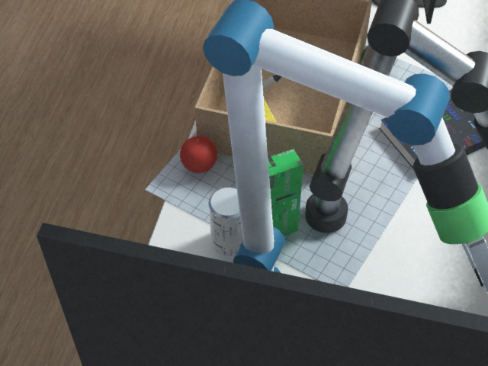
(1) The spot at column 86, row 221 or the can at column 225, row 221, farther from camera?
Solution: the spot at column 86, row 221
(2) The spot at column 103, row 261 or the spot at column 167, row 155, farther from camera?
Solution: the spot at column 167, row 155
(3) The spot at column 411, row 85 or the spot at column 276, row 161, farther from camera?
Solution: the spot at column 276, row 161
